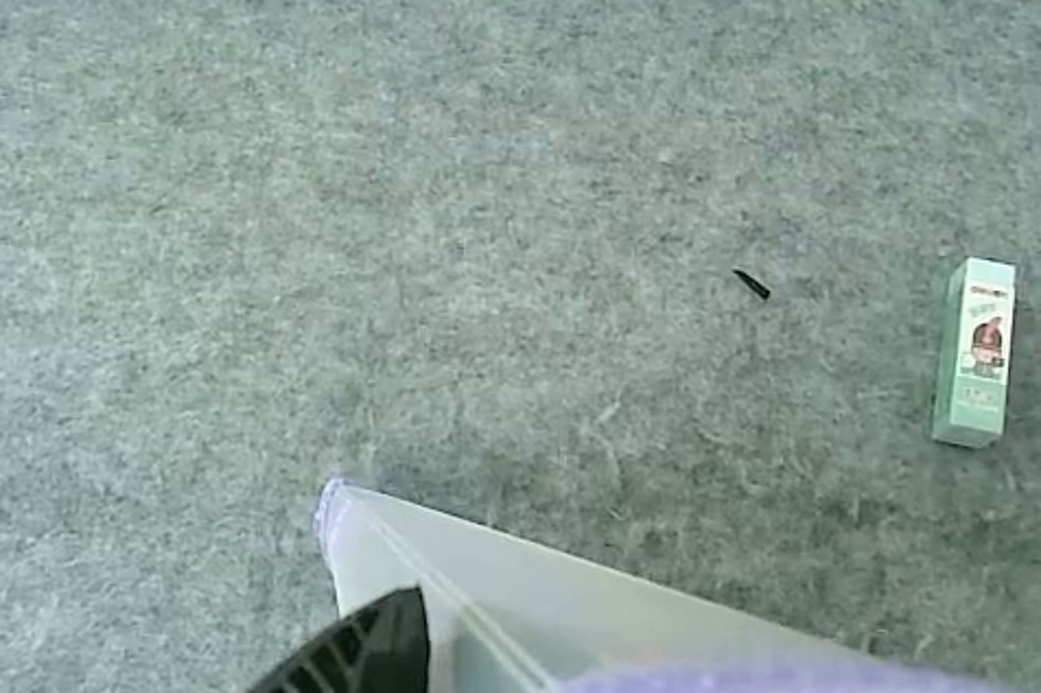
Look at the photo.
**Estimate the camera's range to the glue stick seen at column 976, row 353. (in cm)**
27.9 cm

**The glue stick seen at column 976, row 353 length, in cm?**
5.3 cm

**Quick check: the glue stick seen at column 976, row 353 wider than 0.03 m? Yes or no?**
no

